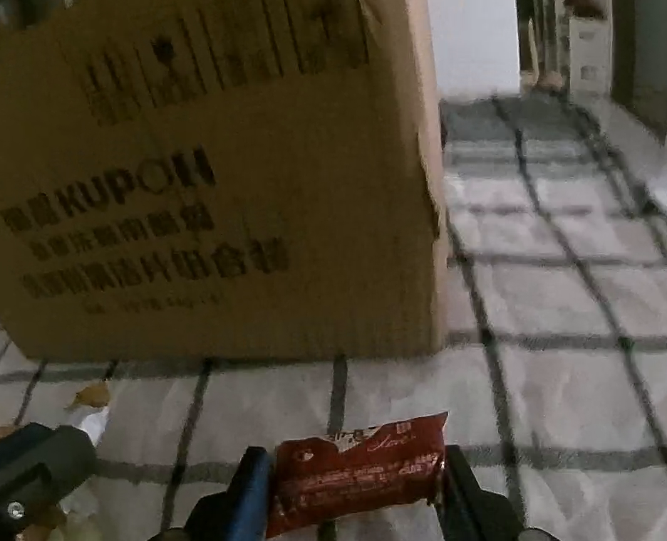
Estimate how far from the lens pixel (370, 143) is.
4.4 inches.
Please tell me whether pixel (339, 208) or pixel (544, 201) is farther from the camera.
Pixel (544, 201).
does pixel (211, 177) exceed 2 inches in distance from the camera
Yes.
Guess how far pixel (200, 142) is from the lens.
4.6 inches.
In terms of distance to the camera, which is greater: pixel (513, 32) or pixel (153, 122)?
Pixel (513, 32).
